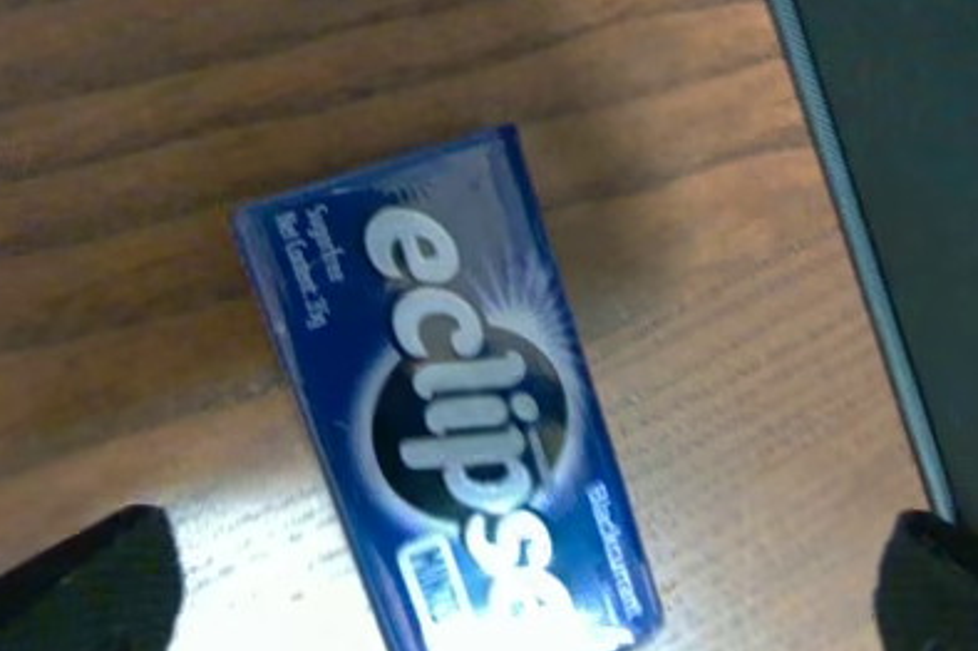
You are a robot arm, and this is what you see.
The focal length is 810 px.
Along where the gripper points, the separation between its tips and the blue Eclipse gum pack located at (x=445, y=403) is 0.015 m.
